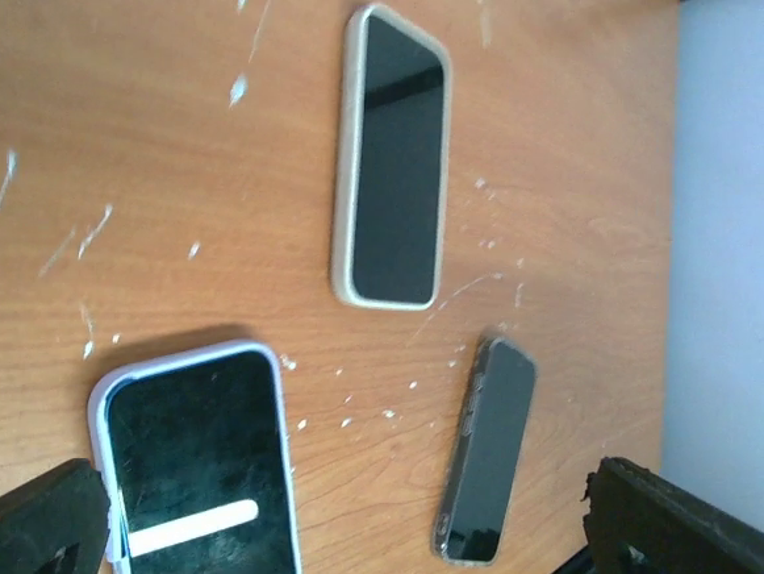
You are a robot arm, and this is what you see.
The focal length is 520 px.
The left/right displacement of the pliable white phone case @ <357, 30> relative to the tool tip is 5mm right.
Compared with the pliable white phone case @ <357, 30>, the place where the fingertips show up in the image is lower.
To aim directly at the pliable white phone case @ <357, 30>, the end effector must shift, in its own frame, up.
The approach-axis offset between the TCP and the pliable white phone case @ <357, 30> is 211mm.
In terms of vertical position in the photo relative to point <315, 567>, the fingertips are further up.
